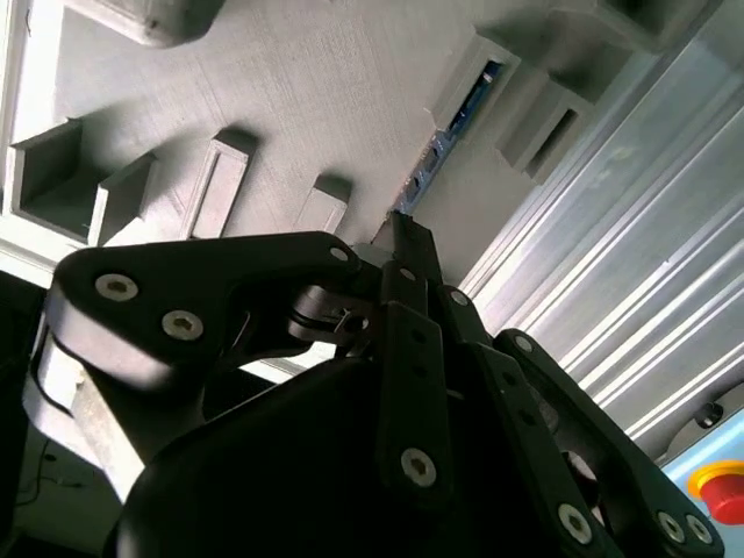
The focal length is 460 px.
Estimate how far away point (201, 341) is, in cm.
7.4
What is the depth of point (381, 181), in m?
0.213
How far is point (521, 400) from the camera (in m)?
0.092
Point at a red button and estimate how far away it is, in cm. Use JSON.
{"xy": [722, 493], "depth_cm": 25.5}
